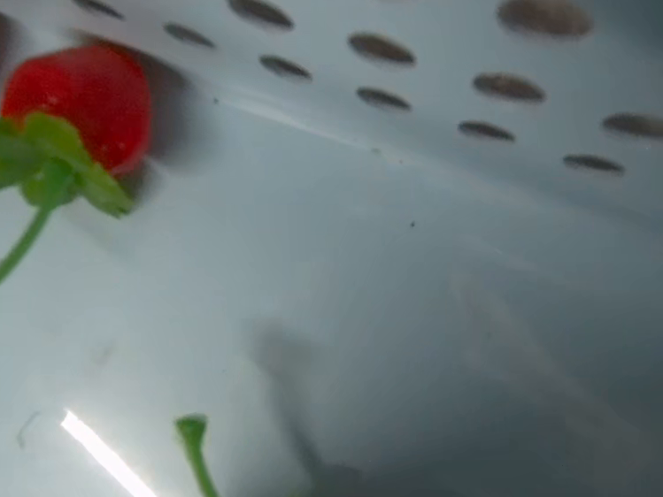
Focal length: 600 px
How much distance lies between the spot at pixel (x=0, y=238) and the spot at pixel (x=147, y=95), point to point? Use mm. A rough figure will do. Approximately 40 millimetres.
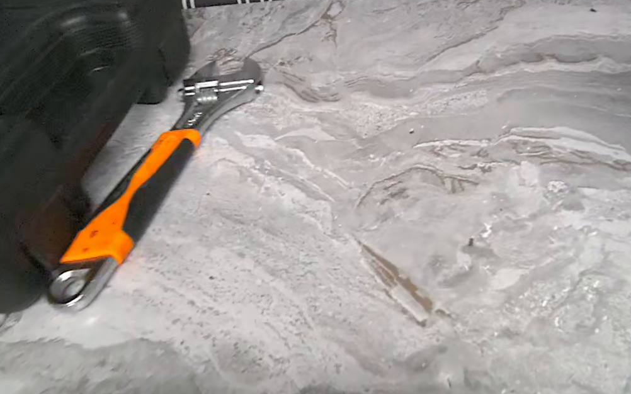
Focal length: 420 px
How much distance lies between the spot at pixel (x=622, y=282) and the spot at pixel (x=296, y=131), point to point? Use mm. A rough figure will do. Approximately 186 millimetres.
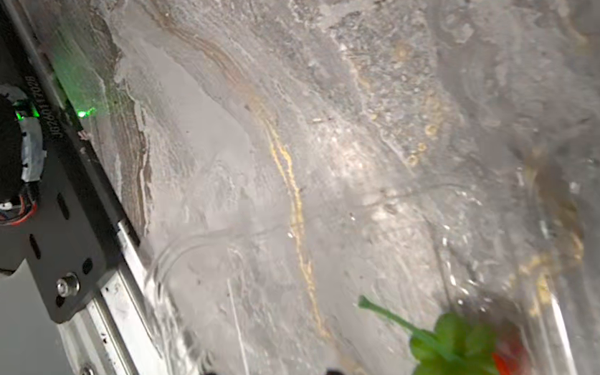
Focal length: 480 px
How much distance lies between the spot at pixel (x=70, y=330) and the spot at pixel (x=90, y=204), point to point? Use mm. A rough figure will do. Approximately 77 millimetres.
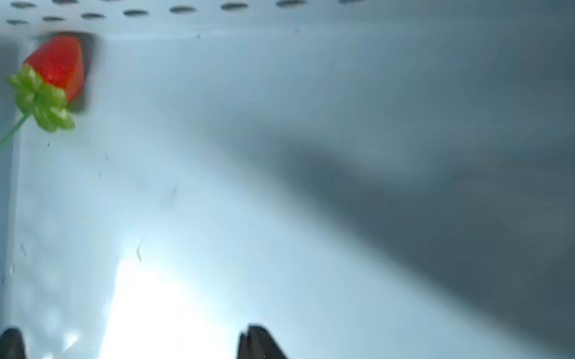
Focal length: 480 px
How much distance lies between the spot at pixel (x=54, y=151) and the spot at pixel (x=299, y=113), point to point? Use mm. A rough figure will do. Approximately 87 millimetres.
